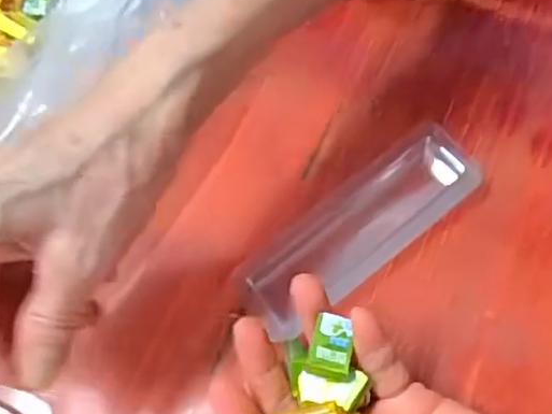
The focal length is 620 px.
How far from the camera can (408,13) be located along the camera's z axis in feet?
1.27

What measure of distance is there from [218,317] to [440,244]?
0.387ft

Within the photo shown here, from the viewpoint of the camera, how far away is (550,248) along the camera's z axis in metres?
0.30

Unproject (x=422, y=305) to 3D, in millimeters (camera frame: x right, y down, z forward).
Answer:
(72, 49, 298)

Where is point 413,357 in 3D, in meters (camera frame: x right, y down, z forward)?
(0.066, 0.072, 0.290)

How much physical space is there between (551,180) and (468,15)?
0.12 m

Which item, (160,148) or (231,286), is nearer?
(160,148)

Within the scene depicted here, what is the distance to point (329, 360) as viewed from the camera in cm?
23.6

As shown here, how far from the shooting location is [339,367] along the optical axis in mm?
235

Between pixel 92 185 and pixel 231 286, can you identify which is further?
pixel 231 286

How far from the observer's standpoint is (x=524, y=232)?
1.017 feet

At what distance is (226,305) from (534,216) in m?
0.17

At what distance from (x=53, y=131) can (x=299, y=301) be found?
0.363ft

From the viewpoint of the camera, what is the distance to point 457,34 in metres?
0.38

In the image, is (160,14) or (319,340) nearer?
(319,340)

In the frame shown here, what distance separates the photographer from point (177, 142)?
0.21 meters

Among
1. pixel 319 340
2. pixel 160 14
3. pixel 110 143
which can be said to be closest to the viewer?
pixel 110 143

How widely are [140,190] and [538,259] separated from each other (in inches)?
7.93

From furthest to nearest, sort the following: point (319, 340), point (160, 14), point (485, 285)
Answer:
point (160, 14) → point (485, 285) → point (319, 340)

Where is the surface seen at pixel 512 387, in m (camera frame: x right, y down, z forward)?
(0.110, 0.084, 0.277)

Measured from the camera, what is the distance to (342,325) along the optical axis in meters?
0.25

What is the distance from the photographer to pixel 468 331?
11.43 inches
